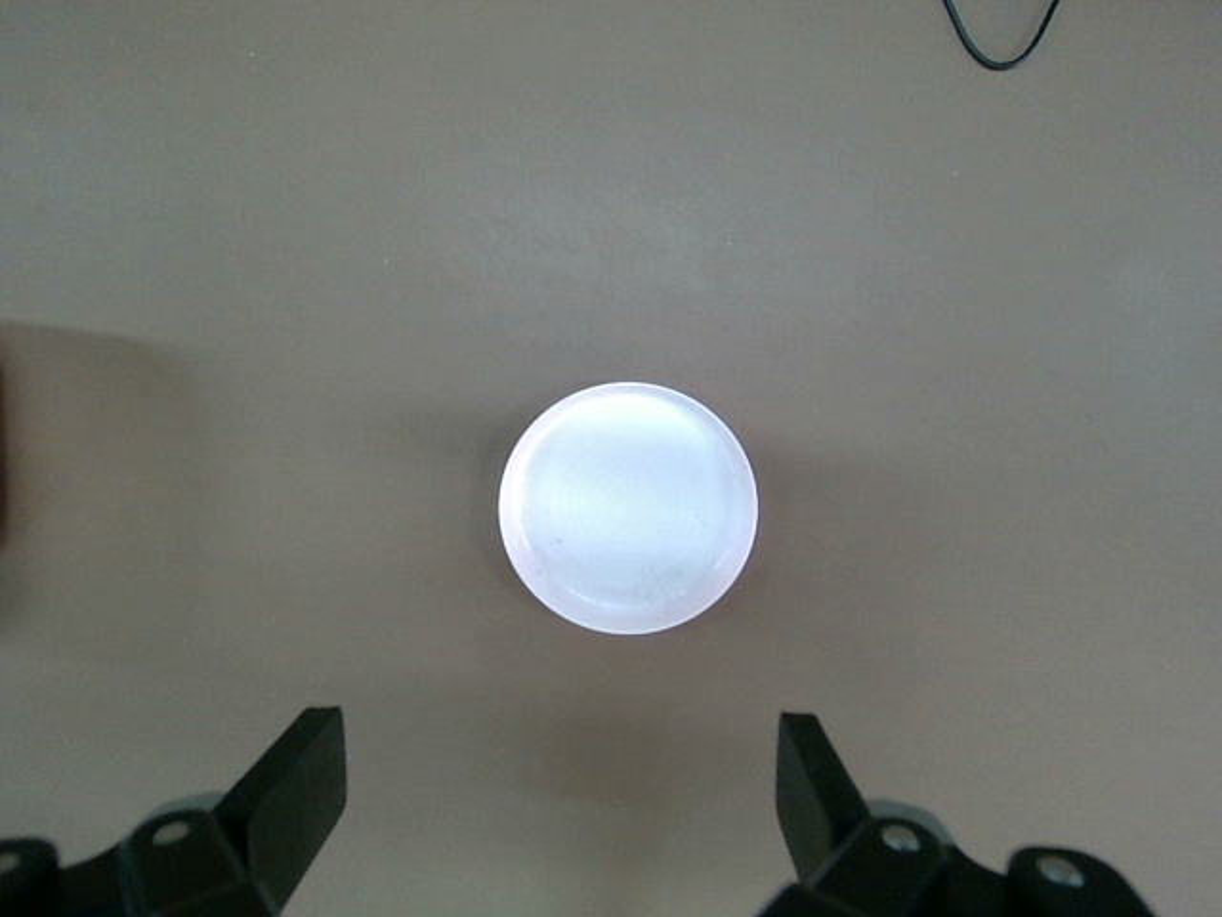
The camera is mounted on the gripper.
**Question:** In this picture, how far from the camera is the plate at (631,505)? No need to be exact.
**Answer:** Looks like 21 inches.

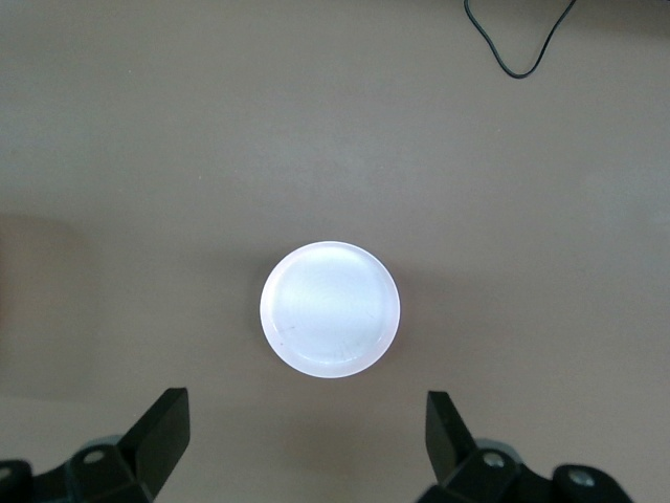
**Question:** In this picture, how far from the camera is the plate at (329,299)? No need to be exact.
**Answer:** Looks like 22 inches.

